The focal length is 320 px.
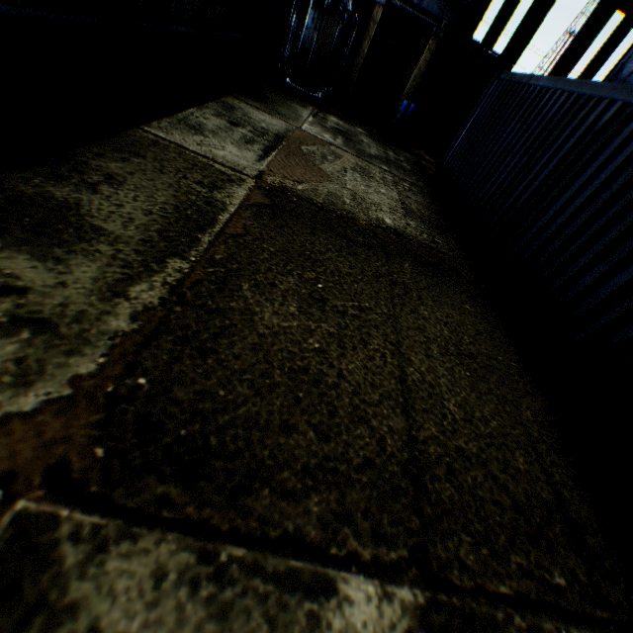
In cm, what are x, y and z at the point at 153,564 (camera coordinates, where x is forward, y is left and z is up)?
(145, 74, -113)

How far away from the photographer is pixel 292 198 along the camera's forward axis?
494cm

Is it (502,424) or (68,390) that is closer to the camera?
(68,390)

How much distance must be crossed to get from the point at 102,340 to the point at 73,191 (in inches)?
75.4

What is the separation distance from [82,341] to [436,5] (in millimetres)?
27388

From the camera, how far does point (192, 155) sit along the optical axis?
183 inches

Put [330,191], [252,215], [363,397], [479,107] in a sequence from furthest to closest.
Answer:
[479,107], [330,191], [252,215], [363,397]

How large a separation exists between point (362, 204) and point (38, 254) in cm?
495

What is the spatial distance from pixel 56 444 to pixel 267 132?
23.3 ft

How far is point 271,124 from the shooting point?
753 cm

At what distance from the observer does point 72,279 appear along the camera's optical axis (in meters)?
2.36

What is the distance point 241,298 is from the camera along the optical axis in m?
2.91

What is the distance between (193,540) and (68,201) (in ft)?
10.1

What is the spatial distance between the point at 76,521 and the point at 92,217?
2.55 m

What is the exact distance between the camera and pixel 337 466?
83.4 inches

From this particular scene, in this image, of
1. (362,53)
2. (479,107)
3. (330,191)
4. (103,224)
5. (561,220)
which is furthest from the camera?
(362,53)

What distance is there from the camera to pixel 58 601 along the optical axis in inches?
49.9

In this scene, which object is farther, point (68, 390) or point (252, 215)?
point (252, 215)

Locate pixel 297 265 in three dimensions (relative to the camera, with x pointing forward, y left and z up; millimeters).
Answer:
(3650, 222, 587)

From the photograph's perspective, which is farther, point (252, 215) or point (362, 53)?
point (362, 53)

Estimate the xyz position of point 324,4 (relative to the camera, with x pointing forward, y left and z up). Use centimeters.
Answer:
(1027, -27, 1013)

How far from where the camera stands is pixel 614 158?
13.5 feet

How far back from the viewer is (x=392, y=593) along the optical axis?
1.72 m
